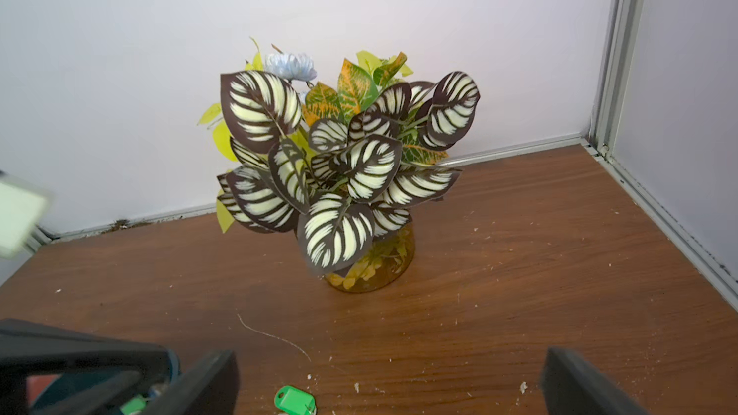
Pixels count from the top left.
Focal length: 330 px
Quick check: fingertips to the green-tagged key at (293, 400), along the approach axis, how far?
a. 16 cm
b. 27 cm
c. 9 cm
a
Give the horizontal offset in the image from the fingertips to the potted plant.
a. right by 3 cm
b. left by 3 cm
b
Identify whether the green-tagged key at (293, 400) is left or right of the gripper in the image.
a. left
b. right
a
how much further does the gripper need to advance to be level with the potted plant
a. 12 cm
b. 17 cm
b
